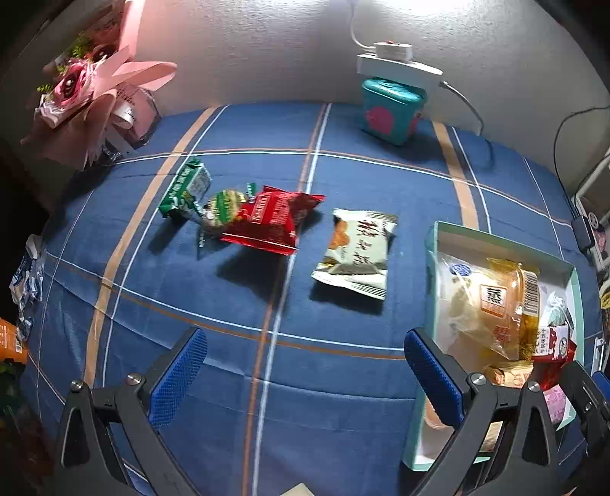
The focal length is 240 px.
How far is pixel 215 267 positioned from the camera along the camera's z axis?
0.228 metres

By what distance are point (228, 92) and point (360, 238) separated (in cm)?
38.4

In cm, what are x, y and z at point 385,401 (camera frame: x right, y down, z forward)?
(7.1, 12.0, 16.8)

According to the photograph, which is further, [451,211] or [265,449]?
[451,211]

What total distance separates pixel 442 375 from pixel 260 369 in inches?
6.14

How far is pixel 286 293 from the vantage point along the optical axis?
0.213 metres

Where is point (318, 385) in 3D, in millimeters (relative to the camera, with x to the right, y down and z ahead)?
(13, 104, 178)

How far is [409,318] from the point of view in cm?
19.7

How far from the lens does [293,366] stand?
0.610ft

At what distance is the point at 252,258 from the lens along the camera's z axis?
0.230 m

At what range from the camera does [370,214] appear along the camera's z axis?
229mm

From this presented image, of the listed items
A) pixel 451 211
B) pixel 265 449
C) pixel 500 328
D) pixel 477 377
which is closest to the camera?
pixel 477 377

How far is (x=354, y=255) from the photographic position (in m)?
0.207

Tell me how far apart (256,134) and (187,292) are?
249 millimetres

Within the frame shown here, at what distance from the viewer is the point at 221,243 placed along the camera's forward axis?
239mm

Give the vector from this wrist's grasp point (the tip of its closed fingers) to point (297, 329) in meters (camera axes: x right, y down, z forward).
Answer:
(-0.005, 0.024, 0.069)

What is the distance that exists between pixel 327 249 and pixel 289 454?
7.54 inches

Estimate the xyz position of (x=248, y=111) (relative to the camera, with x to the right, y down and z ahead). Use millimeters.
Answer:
(-99, -269, 349)

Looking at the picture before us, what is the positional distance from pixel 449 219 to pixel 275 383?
0.256 metres

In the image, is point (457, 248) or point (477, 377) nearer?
point (477, 377)

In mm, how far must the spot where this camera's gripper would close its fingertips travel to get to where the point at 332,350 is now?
76

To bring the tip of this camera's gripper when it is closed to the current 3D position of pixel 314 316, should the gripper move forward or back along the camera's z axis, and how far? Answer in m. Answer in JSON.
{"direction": "forward", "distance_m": 0.073}

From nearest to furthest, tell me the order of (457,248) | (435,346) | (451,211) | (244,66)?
(435,346) → (457,248) → (451,211) → (244,66)

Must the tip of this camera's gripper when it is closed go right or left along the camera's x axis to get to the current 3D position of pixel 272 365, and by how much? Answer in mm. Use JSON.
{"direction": "left", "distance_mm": 27}

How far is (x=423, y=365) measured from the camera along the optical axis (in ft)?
0.274

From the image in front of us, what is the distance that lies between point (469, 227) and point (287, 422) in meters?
0.287

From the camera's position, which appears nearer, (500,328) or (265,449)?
(500,328)
